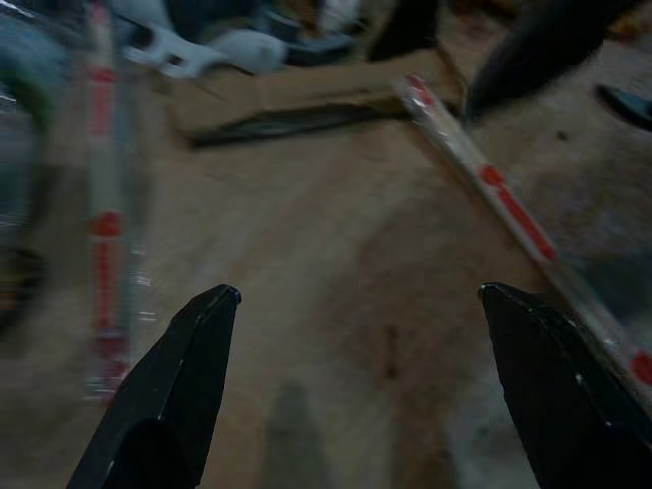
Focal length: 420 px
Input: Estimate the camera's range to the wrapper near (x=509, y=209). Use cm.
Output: The depth is 17.5 centimeters.
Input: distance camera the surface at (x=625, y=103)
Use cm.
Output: It's about 23.1 centimeters away.
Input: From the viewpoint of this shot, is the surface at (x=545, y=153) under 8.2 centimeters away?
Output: No
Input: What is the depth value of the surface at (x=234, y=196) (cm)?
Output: About 17.7 centimeters from the camera.
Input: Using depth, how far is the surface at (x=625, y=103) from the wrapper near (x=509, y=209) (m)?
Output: Around 0.123 meters.
